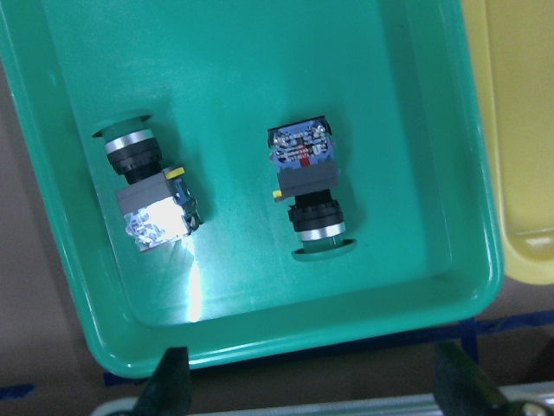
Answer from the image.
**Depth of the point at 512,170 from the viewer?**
25 centimeters

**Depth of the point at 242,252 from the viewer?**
26 centimeters

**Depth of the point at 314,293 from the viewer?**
26 centimeters

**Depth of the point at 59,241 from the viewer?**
24 centimeters

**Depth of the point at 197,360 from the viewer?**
24 centimeters

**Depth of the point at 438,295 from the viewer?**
24 centimeters

